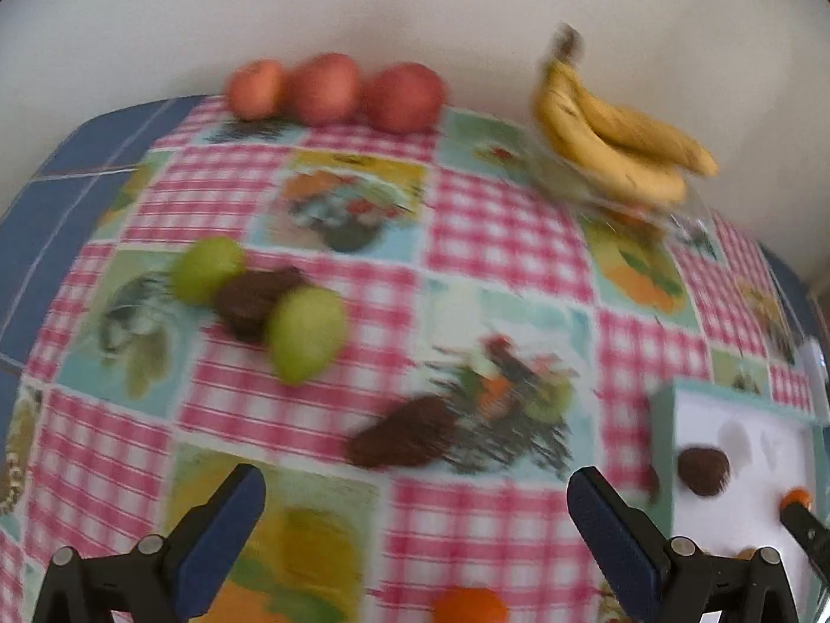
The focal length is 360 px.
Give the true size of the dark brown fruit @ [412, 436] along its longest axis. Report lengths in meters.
0.048 m.
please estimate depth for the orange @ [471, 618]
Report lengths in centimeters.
Its depth is about 12.7 cm.
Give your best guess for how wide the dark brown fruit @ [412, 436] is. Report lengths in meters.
I'd estimate 0.028 m.
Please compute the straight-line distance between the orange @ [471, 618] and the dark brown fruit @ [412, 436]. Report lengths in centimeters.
roughly 8.8 cm
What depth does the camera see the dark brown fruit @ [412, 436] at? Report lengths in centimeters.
About 16.1 cm from the camera.
